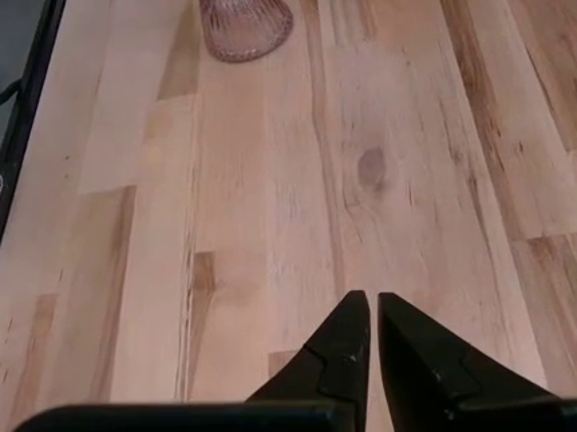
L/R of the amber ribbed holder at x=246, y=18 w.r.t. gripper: left
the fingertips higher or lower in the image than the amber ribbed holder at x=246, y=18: lower
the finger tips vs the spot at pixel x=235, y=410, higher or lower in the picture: higher
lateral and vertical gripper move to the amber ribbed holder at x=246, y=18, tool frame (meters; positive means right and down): (-0.076, -0.092)
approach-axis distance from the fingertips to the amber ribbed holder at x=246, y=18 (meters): 0.241
